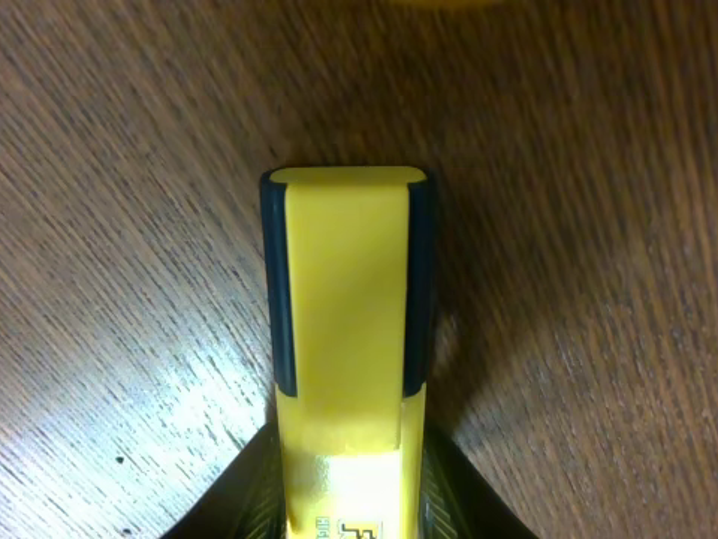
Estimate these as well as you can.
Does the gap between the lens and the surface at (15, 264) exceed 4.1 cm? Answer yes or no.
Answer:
Yes.
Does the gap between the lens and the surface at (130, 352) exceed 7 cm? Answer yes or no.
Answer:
Yes.
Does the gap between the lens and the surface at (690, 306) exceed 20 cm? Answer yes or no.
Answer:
No.
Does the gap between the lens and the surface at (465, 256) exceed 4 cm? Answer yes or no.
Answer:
Yes.
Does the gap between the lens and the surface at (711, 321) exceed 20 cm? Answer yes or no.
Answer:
No.
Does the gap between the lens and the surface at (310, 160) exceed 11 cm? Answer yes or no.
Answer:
No.
